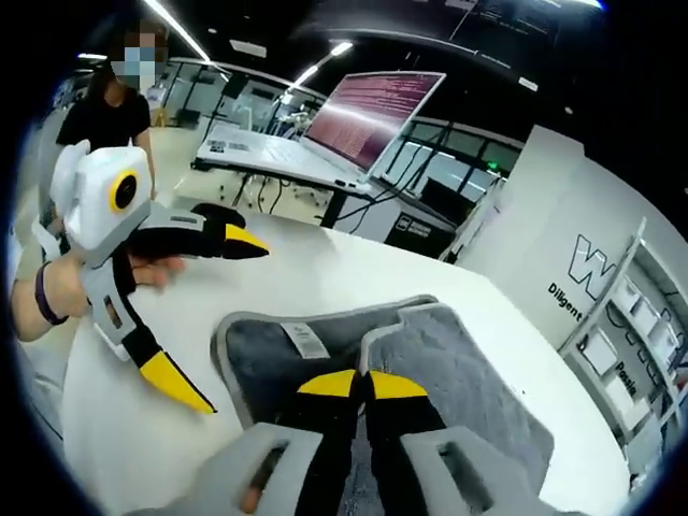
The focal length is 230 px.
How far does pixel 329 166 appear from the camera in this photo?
0.357 meters

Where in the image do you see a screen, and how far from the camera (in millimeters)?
(370, 108), 353 millimeters

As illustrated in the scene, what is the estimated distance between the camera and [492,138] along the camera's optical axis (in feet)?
9.403

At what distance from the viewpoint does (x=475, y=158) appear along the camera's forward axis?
10.508ft

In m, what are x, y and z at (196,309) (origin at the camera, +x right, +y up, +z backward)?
(-0.155, -0.038, -0.174)

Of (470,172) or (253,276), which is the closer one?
(253,276)

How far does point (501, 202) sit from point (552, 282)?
109.3 cm

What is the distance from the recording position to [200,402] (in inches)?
3.43

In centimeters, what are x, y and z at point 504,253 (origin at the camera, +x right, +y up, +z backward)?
(163.7, 17.9, -216.4)

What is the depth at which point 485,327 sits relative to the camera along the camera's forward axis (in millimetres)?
457

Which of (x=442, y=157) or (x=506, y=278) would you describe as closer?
(x=506, y=278)

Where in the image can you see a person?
[108, 108]

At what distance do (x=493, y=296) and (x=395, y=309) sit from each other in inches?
24.33

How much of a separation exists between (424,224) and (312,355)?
228.8 cm

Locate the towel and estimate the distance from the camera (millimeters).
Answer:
(258, 366), 154 millimeters

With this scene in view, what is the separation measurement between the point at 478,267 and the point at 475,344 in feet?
7.847

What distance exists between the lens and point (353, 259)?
42.4 centimetres

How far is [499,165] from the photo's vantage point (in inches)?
112.17

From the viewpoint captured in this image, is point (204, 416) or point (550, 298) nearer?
point (204, 416)

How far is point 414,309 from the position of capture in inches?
13.18
